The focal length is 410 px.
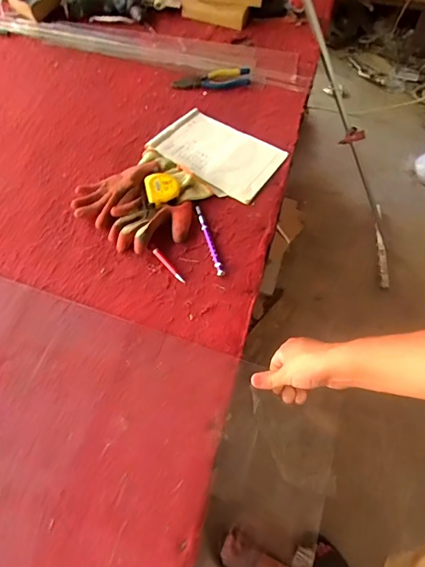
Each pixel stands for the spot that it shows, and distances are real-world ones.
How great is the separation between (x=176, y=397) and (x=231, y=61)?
35.98 inches

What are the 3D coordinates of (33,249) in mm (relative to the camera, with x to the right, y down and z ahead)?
(-338, -64, 767)

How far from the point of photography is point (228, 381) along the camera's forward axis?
24.77 inches

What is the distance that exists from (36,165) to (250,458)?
3.519 feet

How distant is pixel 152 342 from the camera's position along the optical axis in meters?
0.666

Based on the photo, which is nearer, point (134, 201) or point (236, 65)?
point (134, 201)

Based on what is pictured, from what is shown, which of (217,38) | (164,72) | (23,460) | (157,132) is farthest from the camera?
(217,38)

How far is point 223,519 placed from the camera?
116.6cm

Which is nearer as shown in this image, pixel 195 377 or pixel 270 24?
pixel 195 377

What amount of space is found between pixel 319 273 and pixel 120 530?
1.457 m

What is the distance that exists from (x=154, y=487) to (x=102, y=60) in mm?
1042

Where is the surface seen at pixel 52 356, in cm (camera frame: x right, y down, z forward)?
(-25.8, 11.8, 65.2)

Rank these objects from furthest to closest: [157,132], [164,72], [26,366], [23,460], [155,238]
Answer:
[164,72]
[157,132]
[155,238]
[26,366]
[23,460]

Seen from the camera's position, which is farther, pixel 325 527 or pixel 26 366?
pixel 325 527

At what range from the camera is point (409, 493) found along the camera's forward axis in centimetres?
129.5

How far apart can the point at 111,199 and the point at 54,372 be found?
34.5cm

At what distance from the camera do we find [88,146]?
0.906m

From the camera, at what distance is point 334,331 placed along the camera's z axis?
5.564ft

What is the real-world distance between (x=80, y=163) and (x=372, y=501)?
1.317 meters

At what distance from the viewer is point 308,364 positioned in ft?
1.867

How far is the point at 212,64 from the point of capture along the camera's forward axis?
1109 millimetres

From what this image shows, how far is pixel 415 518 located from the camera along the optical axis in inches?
50.17

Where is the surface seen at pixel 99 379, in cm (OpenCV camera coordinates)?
(-17.6, 14.8, 63.0)
